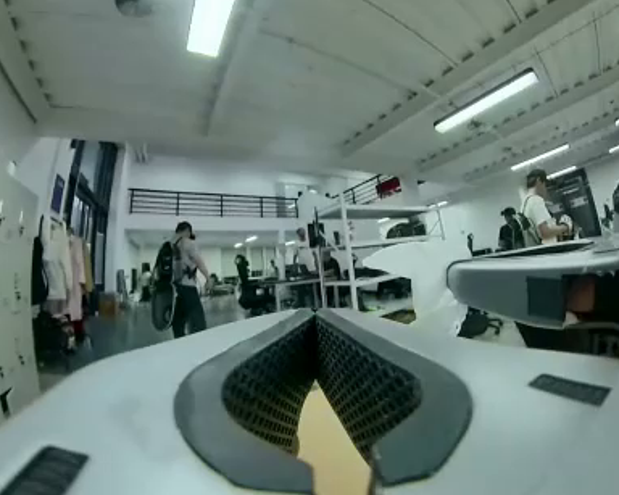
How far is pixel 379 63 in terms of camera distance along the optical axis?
1.61 metres

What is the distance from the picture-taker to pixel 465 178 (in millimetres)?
4804

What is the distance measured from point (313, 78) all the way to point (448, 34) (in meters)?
1.18

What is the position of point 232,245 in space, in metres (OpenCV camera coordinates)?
(-2.069, -0.003, 6.529)

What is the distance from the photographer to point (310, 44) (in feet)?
4.53

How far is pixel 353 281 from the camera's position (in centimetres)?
242.2

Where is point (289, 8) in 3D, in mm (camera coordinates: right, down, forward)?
(-129, -1461, 1060)

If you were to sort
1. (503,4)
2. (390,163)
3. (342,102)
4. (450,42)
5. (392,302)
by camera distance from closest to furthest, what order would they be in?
(503,4) < (450,42) < (342,102) < (392,302) < (390,163)

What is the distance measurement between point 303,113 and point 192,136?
1.21 metres

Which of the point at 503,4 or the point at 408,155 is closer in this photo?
the point at 503,4

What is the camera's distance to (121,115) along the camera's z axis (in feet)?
6.00

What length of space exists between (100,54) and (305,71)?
1646 millimetres

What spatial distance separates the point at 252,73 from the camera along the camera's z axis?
162.3cm

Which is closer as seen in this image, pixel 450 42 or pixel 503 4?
pixel 503 4

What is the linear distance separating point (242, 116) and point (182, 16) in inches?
48.77

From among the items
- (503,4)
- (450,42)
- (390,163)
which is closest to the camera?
(503,4)

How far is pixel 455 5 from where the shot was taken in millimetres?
997

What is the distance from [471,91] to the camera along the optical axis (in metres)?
1.95

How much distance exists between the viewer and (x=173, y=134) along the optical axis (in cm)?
211.9

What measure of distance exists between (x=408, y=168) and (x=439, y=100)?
2.00 meters

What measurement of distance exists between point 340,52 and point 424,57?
0.75 meters

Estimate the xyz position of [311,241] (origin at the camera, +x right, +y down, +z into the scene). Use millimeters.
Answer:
(29, -74, 2955)

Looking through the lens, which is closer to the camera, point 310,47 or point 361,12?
point 361,12
